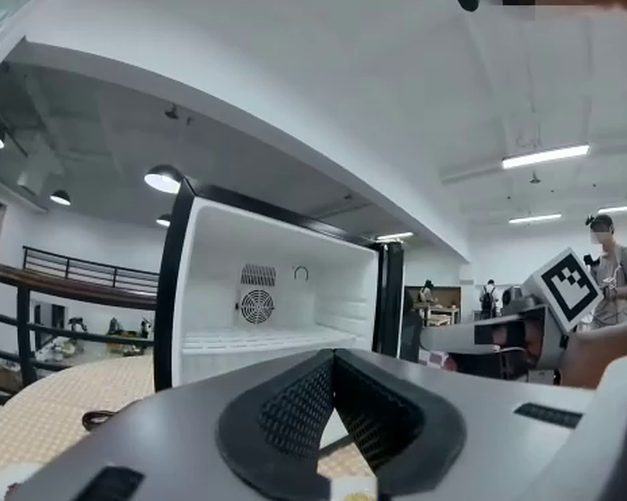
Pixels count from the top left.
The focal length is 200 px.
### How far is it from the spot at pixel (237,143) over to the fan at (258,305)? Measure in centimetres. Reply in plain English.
That's roughly 305 cm.

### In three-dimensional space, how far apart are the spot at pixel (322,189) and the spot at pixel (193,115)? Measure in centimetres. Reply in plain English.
246 cm

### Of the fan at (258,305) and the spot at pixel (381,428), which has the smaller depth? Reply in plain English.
The nearer one is the spot at pixel (381,428).

